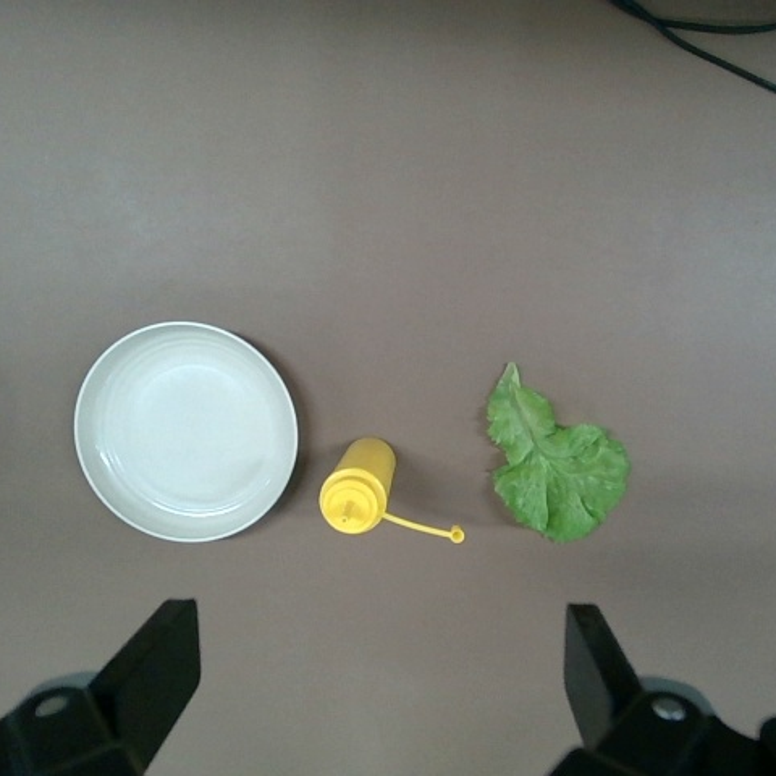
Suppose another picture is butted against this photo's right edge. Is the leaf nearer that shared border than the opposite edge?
Yes.
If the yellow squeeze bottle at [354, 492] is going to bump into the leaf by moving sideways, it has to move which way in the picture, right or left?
Right.
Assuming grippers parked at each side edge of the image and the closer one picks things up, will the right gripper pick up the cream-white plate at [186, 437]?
No.
